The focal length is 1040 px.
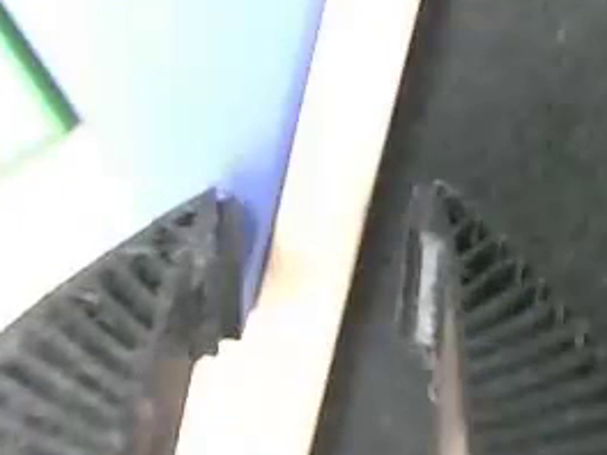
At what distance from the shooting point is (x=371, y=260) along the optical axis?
0.138m

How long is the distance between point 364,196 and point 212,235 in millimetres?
21

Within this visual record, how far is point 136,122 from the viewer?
0.133 m

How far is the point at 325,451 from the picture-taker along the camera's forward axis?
0.485ft

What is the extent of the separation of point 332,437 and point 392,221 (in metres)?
0.032

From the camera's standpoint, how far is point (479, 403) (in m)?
0.096

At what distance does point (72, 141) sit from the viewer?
0.134 metres

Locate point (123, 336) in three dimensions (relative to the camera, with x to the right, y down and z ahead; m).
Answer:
(-0.018, 0.011, 0.106)

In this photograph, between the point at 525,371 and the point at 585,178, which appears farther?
the point at 585,178

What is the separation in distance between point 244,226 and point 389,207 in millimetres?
19

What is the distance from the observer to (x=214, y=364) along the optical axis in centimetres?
14.2

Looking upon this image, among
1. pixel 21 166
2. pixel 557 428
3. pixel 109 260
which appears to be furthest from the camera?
pixel 21 166

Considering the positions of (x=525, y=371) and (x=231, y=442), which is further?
(x=231, y=442)

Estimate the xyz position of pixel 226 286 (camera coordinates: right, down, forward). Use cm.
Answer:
(-0.9, 0.7, 12.8)

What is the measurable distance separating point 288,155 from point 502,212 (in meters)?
0.028

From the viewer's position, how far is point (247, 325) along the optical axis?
0.140 m

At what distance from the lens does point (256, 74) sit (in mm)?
129

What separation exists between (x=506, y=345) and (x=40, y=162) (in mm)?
66

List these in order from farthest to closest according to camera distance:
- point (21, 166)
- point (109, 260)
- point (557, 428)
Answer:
point (21, 166), point (109, 260), point (557, 428)

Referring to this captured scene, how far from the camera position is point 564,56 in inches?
4.94

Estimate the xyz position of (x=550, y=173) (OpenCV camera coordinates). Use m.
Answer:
(0.031, -0.007, 0.131)

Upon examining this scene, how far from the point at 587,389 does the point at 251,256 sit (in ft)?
0.172
